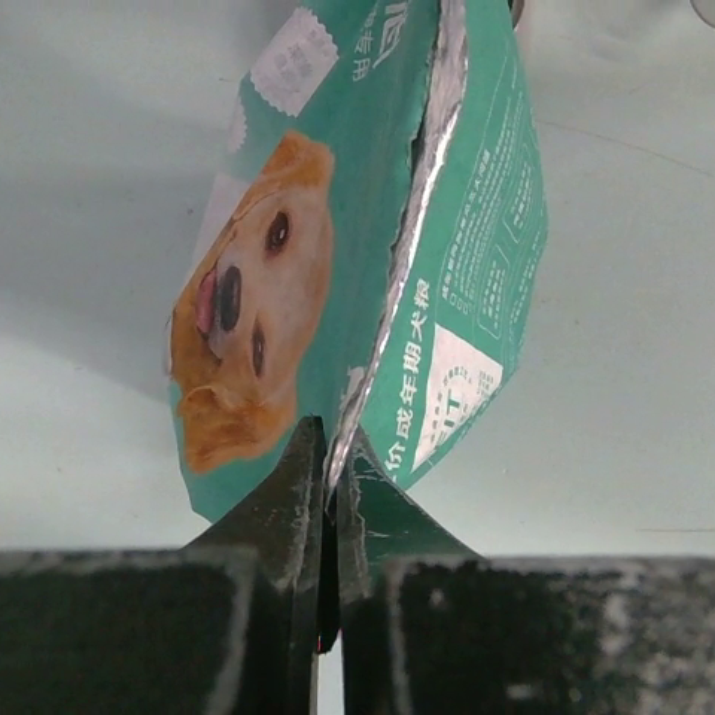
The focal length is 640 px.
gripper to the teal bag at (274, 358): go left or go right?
The answer is left.
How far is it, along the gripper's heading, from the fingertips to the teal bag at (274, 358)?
The teal bag at (274, 358) is 33 mm ahead.
